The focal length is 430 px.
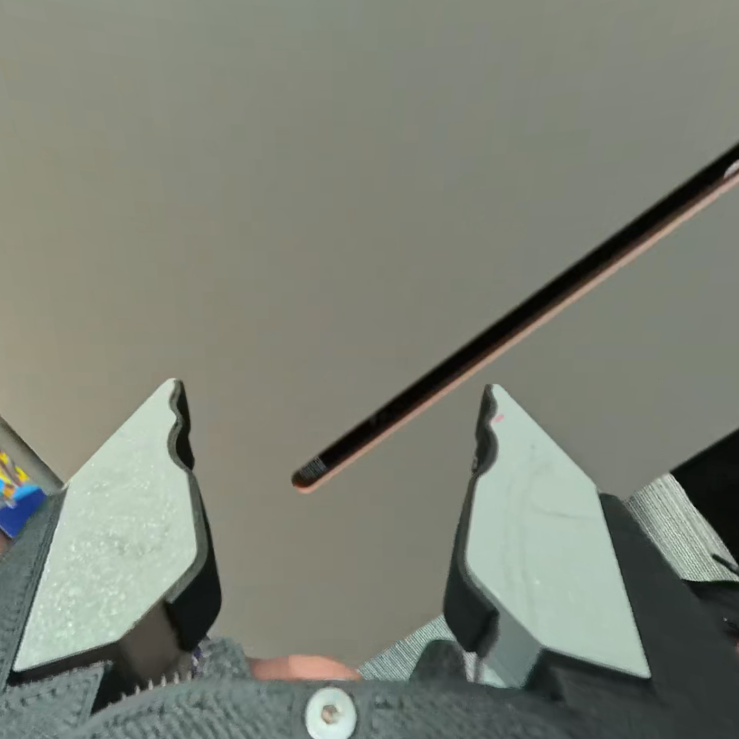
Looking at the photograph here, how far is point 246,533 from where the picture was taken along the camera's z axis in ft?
1.110

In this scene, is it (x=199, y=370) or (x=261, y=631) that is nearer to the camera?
(x=199, y=370)

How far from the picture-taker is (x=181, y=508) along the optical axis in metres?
0.077

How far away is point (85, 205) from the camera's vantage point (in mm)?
309

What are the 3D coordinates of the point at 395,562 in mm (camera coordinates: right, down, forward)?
(20, 167, 347)

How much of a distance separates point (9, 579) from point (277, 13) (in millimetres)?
359

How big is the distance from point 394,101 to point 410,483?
0.274m

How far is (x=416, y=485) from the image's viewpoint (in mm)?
342

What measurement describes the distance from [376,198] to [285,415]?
0.563 feet

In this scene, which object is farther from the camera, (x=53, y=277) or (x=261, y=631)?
(x=261, y=631)

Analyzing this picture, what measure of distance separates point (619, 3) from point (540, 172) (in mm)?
104

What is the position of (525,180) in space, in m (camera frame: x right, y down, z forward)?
(0.105, -0.126, 0.323)

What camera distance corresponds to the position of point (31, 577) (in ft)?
0.201

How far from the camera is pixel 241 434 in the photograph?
331 mm

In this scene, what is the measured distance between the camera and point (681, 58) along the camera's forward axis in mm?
321

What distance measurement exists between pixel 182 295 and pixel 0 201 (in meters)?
0.145

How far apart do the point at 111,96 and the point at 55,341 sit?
178mm

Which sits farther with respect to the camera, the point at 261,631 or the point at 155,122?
the point at 261,631

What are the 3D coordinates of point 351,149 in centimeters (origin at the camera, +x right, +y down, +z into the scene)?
(-1.6, -14.8, 31.5)

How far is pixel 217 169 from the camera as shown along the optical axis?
1.022 feet

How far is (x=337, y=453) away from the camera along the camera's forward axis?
0.352 m
